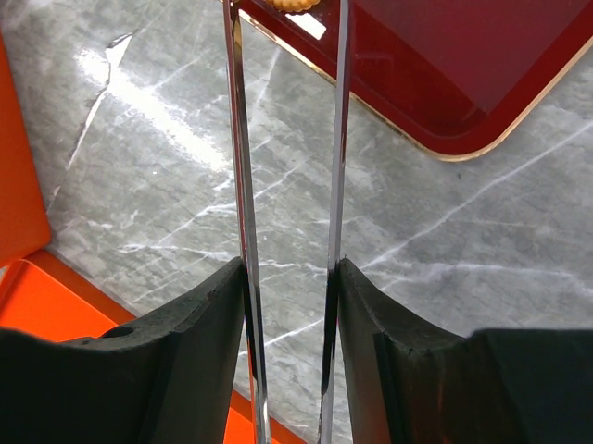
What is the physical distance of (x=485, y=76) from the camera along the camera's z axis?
18.5 centimetres

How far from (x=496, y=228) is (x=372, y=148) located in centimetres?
8.8

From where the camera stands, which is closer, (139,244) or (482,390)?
(482,390)

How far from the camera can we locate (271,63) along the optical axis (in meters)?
0.201

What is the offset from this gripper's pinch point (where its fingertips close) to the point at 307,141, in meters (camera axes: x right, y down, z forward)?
(0.007, -0.065, 0.063)

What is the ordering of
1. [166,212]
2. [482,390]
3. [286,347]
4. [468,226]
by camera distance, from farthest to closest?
[286,347], [166,212], [468,226], [482,390]

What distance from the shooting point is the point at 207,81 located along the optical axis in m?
0.209

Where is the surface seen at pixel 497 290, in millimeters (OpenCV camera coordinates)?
(122, 45, 229)

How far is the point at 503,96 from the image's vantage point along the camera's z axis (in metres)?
0.187

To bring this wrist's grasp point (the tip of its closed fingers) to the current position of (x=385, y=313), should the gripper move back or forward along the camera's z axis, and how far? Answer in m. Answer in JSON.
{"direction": "back", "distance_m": 0.061}

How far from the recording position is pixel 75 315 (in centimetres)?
28.7

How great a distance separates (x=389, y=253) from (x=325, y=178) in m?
0.063

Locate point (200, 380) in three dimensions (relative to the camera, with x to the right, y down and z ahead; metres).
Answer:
(-0.024, 0.037, 0.084)

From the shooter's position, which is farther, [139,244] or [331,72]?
[139,244]

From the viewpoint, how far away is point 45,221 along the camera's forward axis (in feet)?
0.841

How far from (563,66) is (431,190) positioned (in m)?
0.087

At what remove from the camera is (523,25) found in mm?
175

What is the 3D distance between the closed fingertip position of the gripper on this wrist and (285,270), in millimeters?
97

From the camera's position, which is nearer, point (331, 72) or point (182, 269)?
point (331, 72)

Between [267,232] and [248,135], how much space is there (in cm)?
6.3

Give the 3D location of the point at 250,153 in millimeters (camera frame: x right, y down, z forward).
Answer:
(-32, -41, 220)

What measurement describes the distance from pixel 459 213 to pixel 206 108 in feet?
0.531

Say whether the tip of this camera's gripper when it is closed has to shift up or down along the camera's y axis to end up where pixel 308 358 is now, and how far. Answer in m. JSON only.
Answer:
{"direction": "down", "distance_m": 0.084}

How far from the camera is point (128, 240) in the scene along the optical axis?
0.255 meters

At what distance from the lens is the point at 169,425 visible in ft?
0.227

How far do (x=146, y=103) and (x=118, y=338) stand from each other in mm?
186

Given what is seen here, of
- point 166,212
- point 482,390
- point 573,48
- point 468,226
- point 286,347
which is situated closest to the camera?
point 482,390
